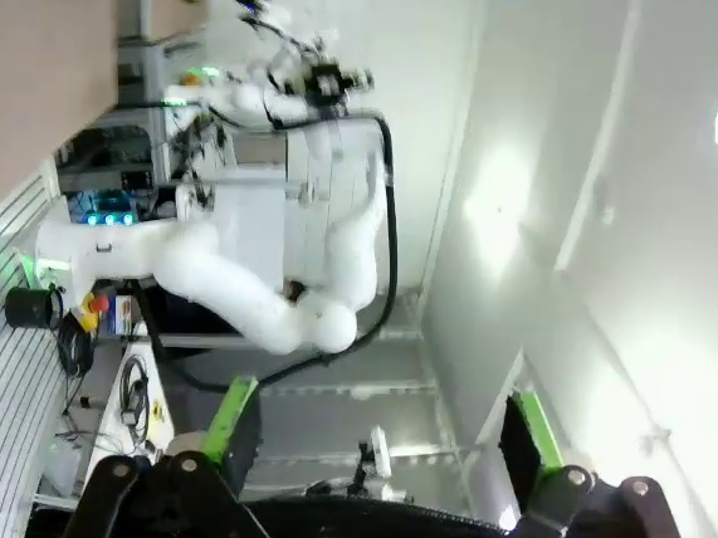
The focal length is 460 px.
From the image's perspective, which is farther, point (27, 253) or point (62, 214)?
point (62, 214)

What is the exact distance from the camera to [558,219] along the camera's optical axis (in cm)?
219.2

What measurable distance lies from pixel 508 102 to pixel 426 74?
26.74 inches

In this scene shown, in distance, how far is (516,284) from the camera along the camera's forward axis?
257.1 cm

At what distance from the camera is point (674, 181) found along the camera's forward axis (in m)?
1.415

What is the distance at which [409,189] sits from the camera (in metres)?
3.527

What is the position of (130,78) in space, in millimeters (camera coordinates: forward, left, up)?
(1827, 1071, 899)

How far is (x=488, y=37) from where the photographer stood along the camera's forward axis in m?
2.844

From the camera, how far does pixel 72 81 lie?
0.660 meters

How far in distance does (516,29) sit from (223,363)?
3.031m

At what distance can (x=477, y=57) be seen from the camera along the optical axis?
2.992 meters

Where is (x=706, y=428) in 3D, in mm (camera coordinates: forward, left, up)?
(1199, -1220, -550)

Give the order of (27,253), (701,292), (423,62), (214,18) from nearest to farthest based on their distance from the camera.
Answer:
(27,253)
(701,292)
(214,18)
(423,62)

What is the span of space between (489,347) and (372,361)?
1.043 meters

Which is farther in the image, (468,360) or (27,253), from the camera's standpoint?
(468,360)

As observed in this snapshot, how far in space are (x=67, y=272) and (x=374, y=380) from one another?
2.827 metres

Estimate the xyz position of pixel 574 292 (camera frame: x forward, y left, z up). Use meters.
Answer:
(2.042, -1.041, -0.109)

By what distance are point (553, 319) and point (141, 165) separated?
2184 mm

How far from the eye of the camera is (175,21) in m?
1.694

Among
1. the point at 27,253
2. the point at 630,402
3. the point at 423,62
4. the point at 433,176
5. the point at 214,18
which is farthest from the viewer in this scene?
the point at 433,176

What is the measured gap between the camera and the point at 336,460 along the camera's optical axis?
2862mm

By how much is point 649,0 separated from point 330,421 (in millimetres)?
3108

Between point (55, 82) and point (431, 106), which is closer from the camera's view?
point (55, 82)
